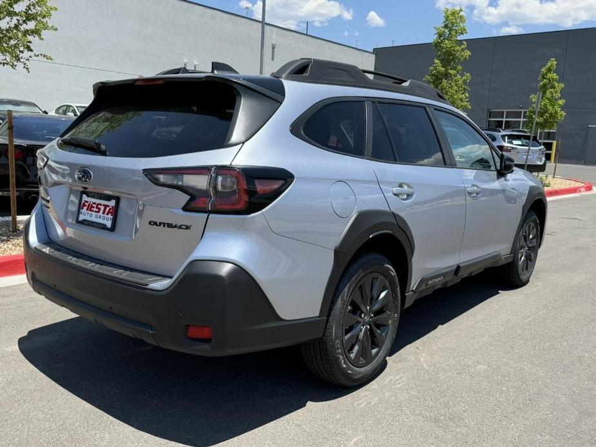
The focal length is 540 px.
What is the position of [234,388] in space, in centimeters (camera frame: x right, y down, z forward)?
(-38, 99, 321)

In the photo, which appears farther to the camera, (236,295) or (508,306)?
(508,306)

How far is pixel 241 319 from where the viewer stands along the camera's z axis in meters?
2.51

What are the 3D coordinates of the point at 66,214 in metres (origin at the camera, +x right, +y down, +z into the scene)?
(-1.34, -0.05, 3.09)

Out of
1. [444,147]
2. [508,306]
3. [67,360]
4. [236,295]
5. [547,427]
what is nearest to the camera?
[236,295]

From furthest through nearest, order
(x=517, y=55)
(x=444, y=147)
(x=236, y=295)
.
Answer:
(x=517, y=55)
(x=444, y=147)
(x=236, y=295)

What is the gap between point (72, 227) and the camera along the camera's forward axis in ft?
9.95

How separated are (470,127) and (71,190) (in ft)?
10.9

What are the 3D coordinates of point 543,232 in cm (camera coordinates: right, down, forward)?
(272, 10, 593)

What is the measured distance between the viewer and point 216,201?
8.18ft

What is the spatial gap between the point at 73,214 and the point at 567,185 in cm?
1802

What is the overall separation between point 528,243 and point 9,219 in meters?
6.35

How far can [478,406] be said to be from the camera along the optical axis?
10.2ft

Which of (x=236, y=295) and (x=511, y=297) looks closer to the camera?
(x=236, y=295)

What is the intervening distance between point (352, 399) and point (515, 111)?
36.1m

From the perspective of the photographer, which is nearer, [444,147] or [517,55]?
[444,147]

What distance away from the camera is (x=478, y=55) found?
36.3 m

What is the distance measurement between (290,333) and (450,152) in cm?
220

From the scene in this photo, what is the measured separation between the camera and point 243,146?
2592 mm

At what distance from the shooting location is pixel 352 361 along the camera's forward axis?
10.4 feet

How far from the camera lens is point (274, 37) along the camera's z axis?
33062mm

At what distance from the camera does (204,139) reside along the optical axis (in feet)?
8.78

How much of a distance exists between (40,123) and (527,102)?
32.8m
